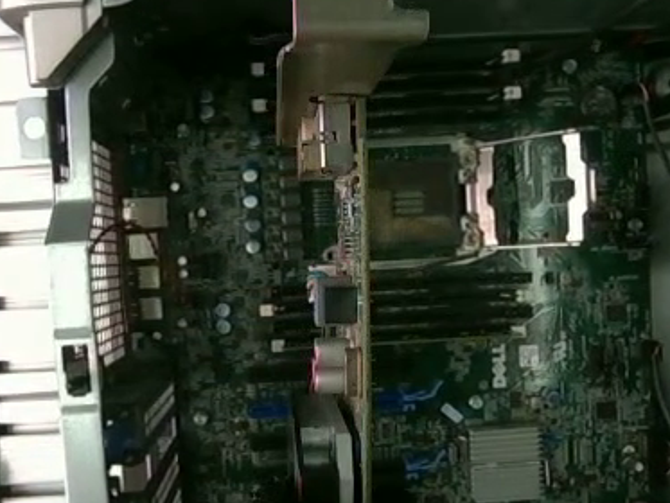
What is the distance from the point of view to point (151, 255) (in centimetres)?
38.5

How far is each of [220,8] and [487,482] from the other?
0.302 metres

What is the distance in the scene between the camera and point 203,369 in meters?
0.413

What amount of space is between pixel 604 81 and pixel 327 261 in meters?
0.194

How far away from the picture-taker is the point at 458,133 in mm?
421

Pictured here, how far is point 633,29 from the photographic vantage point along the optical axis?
0.402 metres

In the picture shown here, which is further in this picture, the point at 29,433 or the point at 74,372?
the point at 29,433

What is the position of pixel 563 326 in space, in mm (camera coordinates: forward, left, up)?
(427, -135, -45)

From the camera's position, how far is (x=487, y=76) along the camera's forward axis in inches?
16.57

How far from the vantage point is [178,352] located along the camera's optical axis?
0.412 meters

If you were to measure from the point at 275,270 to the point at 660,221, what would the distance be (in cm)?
23.4

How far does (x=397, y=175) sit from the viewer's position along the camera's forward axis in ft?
1.374

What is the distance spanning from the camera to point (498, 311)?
0.422m

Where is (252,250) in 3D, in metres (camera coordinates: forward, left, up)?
(0.408, 0.048, 0.000)

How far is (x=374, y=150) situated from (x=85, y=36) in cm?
19.3

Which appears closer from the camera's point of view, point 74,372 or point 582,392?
point 74,372
